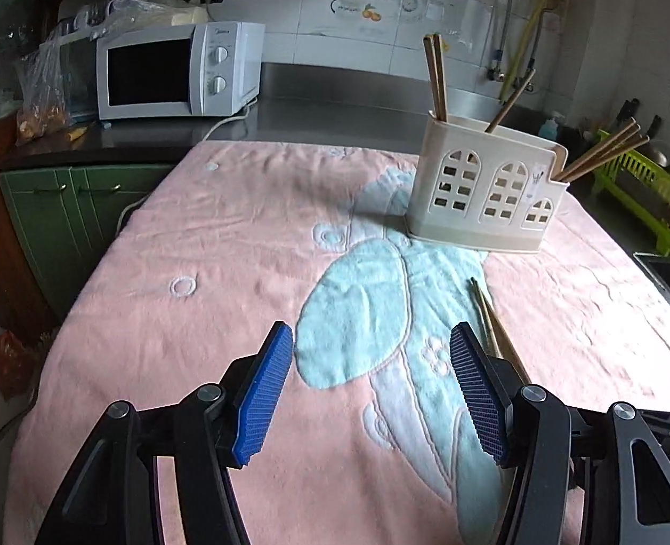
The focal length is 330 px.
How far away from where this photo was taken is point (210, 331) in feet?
0.819

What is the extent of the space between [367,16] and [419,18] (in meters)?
0.178

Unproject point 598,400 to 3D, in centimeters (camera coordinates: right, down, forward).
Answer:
(23.5, 12.6, 21.3)

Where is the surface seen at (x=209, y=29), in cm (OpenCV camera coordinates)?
(-30.9, -54.2, 56.5)

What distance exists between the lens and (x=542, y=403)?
67mm

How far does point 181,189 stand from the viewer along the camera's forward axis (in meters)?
0.414

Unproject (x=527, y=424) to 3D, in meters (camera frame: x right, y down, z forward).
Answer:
(0.047, 0.040, 0.066)

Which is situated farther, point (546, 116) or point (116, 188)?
point (546, 116)

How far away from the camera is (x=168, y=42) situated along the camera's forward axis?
574 millimetres

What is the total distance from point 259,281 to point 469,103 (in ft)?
3.573

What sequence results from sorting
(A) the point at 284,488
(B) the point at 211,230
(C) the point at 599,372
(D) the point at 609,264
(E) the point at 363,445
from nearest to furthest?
(A) the point at 284,488
(E) the point at 363,445
(C) the point at 599,372
(B) the point at 211,230
(D) the point at 609,264

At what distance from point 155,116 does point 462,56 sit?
1009 millimetres

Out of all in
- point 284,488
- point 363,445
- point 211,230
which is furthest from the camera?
point 211,230

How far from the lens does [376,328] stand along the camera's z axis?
0.273 metres

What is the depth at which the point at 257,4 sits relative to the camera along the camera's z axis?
2.569 feet

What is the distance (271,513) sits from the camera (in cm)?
15.2

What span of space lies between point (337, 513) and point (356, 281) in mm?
208

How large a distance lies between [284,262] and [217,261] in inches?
2.67

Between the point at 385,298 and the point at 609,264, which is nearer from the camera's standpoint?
the point at 385,298

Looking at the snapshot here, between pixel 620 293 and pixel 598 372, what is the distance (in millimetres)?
181

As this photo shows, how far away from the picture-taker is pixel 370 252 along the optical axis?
35.2 centimetres

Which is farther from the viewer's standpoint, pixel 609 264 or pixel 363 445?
pixel 609 264

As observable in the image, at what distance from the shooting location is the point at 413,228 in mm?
380
